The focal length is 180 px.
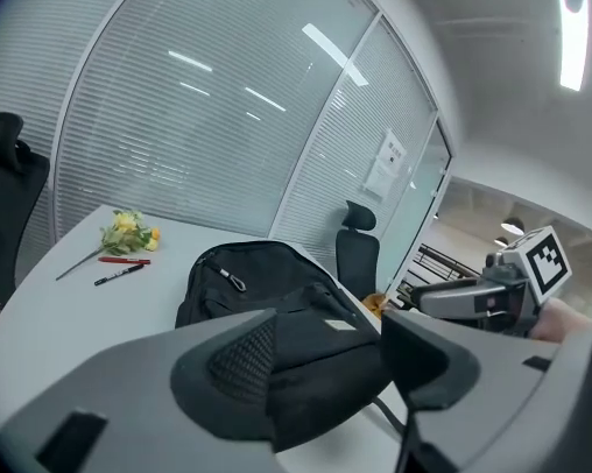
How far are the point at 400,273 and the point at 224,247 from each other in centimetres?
235.3

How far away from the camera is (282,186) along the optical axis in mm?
886

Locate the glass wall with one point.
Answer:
[185,105]

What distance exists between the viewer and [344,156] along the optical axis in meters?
0.960

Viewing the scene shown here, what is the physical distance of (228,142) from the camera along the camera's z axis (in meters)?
0.686

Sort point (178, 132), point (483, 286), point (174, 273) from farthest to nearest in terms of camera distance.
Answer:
point (178, 132), point (174, 273), point (483, 286)

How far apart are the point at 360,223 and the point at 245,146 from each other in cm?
79.9

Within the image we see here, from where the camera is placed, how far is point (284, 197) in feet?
2.980

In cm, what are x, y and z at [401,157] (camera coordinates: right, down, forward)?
(83.1, -63.8, 116.8)

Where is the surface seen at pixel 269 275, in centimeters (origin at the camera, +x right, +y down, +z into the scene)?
(-6.2, 9.1, 41.1)

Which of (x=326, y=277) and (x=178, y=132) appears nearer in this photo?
(x=326, y=277)

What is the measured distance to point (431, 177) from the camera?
1.633 m

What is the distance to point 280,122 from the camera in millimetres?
728

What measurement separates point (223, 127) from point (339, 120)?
60.7 cm

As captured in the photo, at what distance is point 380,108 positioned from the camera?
35.34 inches

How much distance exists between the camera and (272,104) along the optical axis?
67.3 centimetres

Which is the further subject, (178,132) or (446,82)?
(446,82)

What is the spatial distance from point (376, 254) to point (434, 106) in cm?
154.1
